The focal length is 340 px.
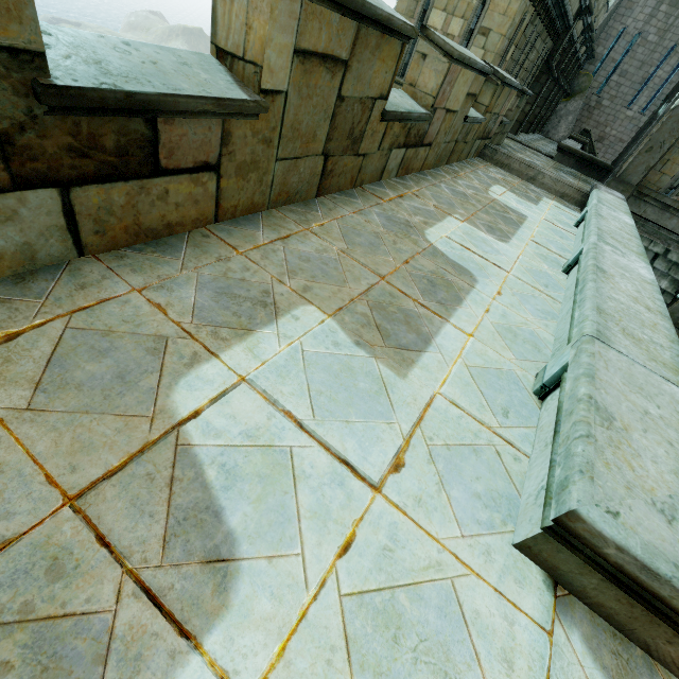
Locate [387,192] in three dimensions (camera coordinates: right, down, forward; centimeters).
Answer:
(73, -222, 514)

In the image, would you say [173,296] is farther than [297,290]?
No

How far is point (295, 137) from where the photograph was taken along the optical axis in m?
3.29

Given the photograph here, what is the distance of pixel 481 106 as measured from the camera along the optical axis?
7.90 metres

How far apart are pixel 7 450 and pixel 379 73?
4526 mm

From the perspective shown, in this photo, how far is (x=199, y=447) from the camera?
167 cm

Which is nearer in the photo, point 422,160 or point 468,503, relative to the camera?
point 468,503

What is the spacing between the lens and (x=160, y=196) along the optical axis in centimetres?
251

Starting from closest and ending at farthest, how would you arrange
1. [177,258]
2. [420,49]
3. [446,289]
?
[177,258] → [446,289] → [420,49]

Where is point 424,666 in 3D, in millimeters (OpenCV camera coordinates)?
(334, 1279, 1327)

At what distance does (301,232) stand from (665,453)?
317cm

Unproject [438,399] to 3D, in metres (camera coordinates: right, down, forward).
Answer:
(0.70, 0.42, 2.39)

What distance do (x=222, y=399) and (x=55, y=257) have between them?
147cm

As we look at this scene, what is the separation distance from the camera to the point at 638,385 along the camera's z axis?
85.4 inches

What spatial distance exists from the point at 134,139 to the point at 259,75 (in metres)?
1.13

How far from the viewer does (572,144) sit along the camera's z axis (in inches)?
534

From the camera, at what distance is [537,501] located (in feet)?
6.04

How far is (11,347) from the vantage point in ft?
5.63

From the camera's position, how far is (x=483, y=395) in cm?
254

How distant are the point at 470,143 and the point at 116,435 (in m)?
9.67

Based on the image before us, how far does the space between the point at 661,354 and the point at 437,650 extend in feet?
8.75

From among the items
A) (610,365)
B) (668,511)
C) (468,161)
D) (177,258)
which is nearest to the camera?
(668,511)

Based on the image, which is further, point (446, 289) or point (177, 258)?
point (446, 289)
